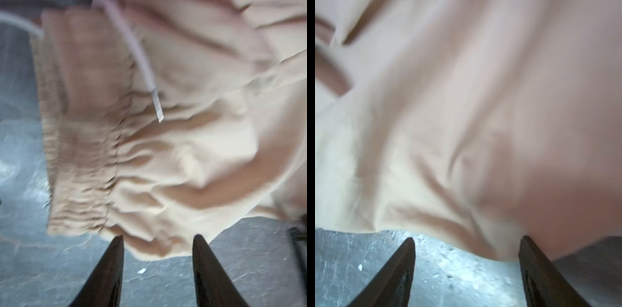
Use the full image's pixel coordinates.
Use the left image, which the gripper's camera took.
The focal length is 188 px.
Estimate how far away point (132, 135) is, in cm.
14.3
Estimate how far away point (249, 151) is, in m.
0.197
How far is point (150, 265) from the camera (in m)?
0.235
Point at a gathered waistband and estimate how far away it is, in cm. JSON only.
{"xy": [78, 146], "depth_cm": 13.0}
